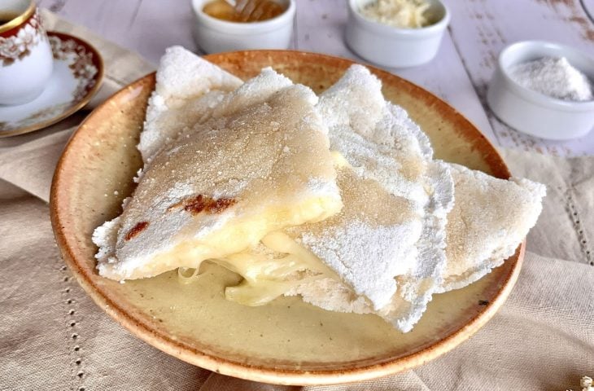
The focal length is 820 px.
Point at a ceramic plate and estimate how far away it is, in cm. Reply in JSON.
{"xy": [279, 321], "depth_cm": 42.8}
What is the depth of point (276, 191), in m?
0.418
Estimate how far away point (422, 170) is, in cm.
45.7
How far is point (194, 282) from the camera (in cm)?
43.9
